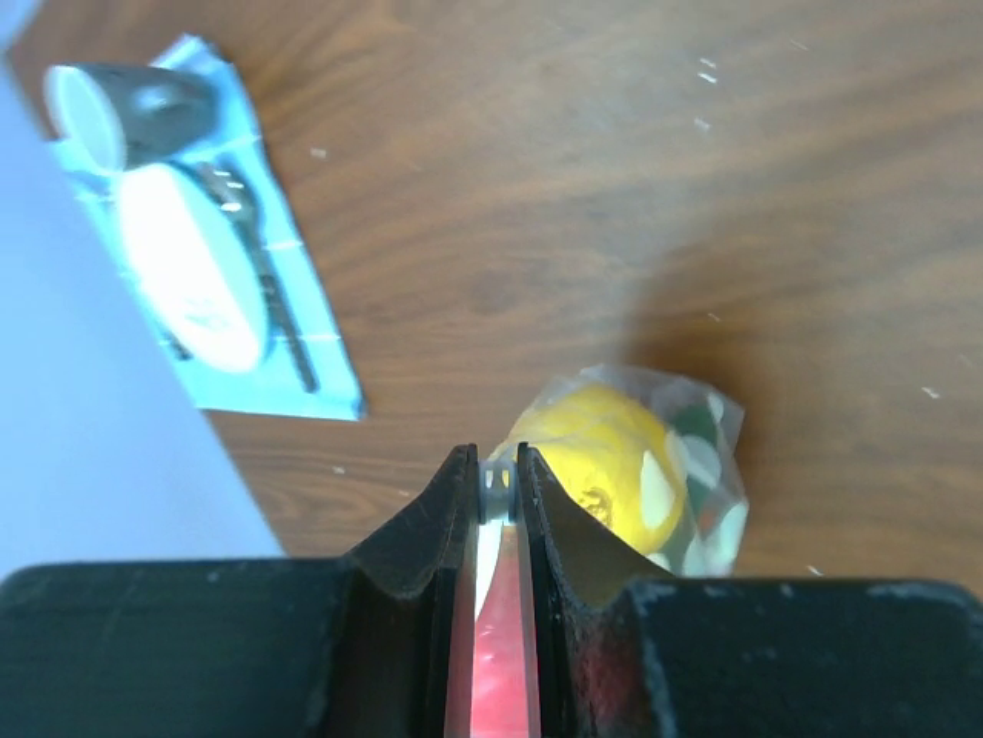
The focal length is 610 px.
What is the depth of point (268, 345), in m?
0.563
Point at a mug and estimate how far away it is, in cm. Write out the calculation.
Location: (128, 116)
Edges: (130, 66), (130, 168)
Apparent size = 168 - 66 = 102 px
Physical size ~ 6.6 cm
Depth = focal length * physical size / apparent size = 610 * 6.6 / 102 = 39.5 cm
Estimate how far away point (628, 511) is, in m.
0.209
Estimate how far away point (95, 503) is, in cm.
66.2
